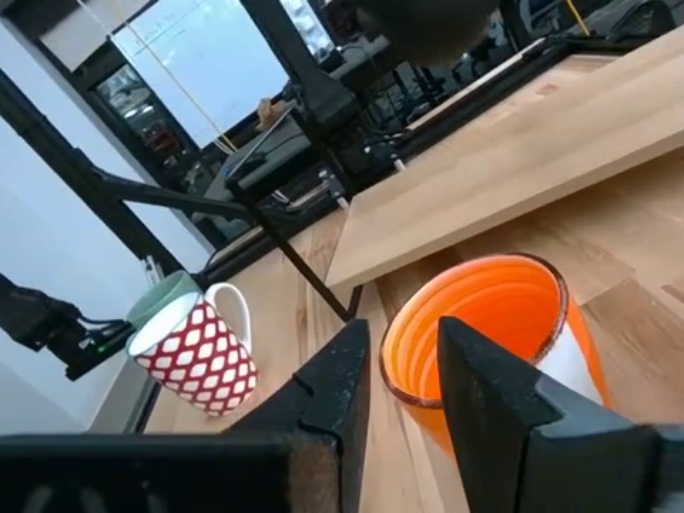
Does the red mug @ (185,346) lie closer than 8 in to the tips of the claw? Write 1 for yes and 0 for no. 0
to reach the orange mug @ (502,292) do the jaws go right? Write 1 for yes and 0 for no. 1
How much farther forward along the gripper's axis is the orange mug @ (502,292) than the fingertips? 114 mm
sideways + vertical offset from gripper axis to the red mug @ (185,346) 167 mm to the left, 162 mm down
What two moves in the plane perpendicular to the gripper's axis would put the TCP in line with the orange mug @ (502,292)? 59 mm to the right, 41 mm down
